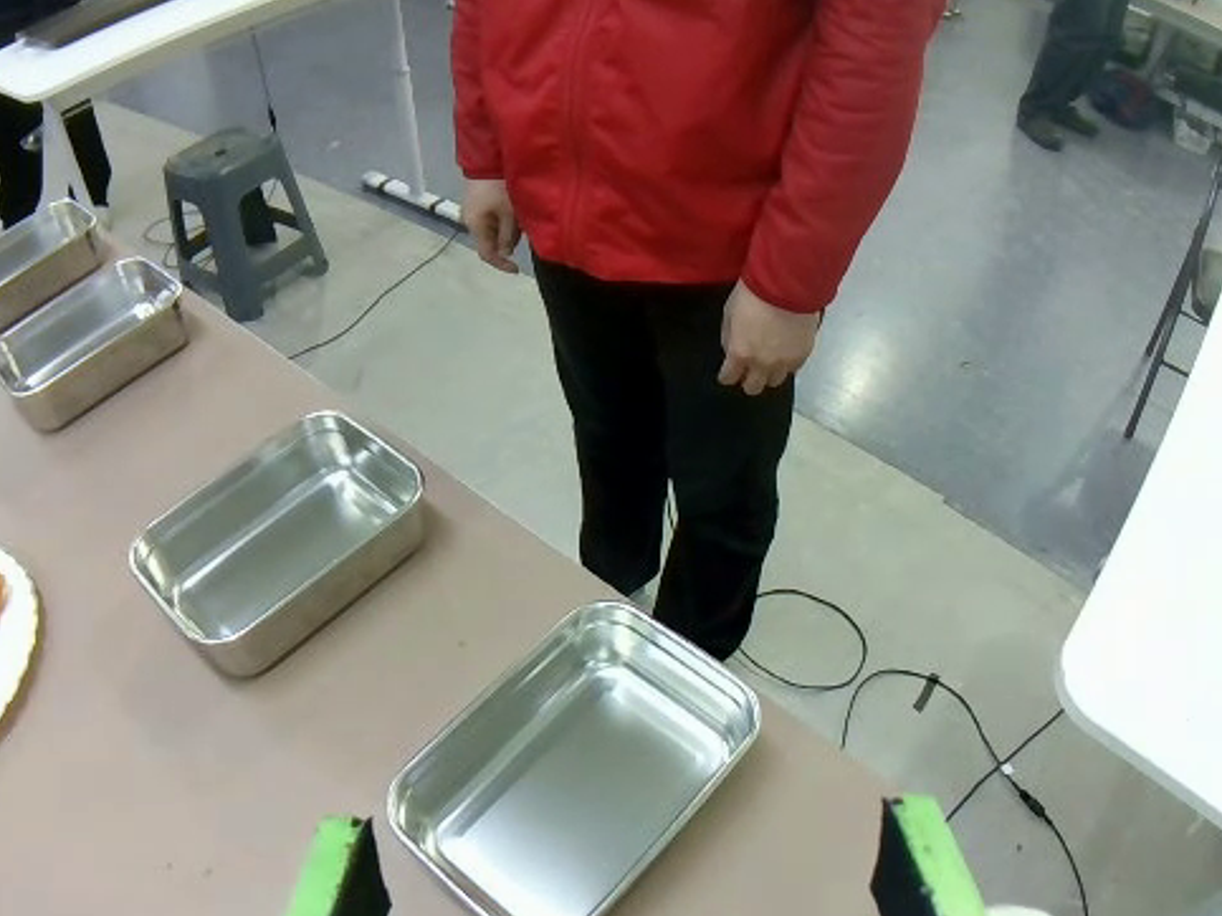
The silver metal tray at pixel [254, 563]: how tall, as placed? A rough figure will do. ~53 millimetres
